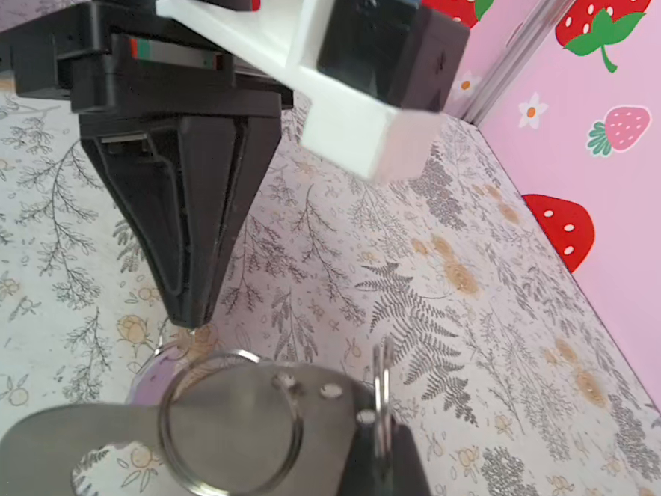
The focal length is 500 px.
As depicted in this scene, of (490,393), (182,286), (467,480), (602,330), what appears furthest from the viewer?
(602,330)

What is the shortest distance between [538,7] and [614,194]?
348mm

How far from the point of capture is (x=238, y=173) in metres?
0.188

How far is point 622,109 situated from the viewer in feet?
2.260

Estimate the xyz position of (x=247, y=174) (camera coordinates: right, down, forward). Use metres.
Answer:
(-0.030, -0.027, 0.191)

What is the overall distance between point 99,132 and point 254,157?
0.182ft

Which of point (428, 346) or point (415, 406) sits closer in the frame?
point (415, 406)

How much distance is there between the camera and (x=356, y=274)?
1.535 ft

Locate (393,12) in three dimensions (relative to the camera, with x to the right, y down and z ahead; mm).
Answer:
(15, -52, 111)

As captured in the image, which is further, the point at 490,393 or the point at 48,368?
the point at 490,393

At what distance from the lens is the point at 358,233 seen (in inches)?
20.05

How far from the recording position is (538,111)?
0.825 m

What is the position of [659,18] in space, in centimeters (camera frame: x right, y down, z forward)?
(48.2, -31.3, 65.2)

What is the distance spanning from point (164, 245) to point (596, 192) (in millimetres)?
694

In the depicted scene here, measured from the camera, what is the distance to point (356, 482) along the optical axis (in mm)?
83

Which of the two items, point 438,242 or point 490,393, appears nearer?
point 490,393

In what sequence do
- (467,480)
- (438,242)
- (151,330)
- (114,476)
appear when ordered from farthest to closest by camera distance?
(438,242) > (467,480) > (151,330) > (114,476)

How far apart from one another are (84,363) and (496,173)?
2.177 feet

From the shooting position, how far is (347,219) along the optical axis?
1.681ft

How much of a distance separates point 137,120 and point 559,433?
0.445m

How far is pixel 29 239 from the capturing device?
13.34 inches

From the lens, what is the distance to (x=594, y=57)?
29.16 inches

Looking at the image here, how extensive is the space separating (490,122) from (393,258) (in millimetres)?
528
